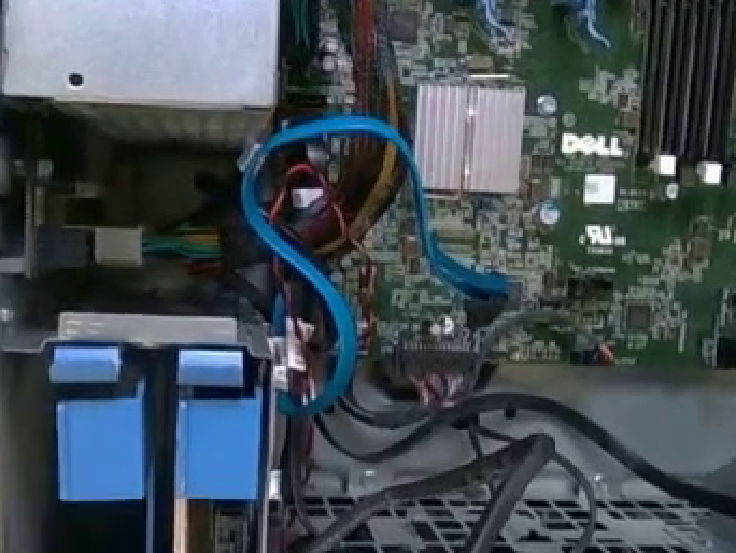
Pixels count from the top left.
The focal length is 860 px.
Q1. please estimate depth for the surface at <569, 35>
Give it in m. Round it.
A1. ~0.36 meters

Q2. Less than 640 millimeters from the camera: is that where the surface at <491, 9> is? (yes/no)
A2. yes

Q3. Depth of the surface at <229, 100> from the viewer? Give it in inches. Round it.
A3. ~8 inches

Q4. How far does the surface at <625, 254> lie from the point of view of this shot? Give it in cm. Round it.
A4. ~38 centimeters

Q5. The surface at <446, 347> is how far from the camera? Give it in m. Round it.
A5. ~0.36 meters

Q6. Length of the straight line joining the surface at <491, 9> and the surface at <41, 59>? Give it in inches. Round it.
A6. ~8 inches

